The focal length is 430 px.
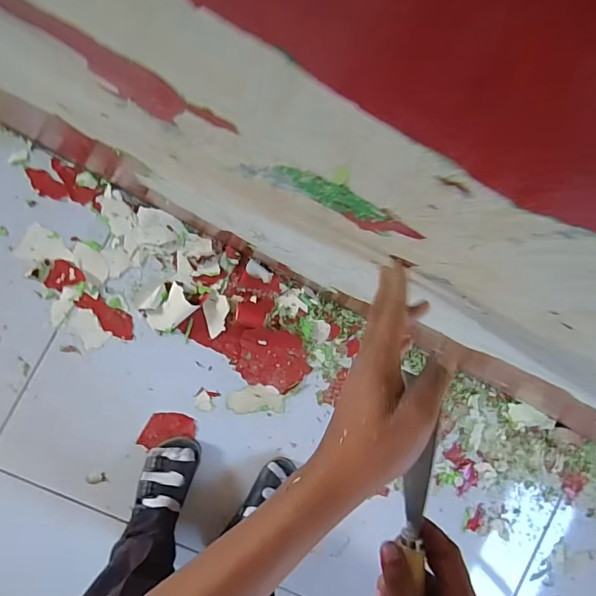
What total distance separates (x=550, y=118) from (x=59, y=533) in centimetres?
116.1

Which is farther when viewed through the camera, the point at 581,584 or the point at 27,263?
the point at 581,584

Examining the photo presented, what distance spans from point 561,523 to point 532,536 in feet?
0.256

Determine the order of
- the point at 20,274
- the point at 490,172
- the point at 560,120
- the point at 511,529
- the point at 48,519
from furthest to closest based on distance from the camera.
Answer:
the point at 511,529 > the point at 48,519 > the point at 20,274 > the point at 490,172 > the point at 560,120

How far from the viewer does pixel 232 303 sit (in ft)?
2.964

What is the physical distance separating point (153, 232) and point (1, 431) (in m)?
0.489

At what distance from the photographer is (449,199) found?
17.2 cm

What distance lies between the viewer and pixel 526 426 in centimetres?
100.4

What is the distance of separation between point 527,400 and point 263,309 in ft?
2.124

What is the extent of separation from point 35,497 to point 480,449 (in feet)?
3.241

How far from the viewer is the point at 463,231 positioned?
195 mm

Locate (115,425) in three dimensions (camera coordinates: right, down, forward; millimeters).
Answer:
(-375, 263, 886)

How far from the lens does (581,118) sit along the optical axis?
0.389 metres

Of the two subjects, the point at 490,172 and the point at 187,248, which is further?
the point at 187,248

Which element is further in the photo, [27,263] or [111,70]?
[27,263]

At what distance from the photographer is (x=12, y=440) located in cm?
85.3

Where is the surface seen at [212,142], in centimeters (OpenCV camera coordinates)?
(-5.1, -9.2, 25.4)

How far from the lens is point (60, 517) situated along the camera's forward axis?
949mm

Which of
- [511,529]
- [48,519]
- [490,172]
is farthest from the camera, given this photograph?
[511,529]

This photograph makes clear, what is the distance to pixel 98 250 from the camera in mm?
872

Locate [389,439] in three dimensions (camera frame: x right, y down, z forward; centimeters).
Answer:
(5.1, 8.0, 24.3)

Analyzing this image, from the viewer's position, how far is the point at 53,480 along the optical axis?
879 millimetres

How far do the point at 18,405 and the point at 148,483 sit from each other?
0.981 feet
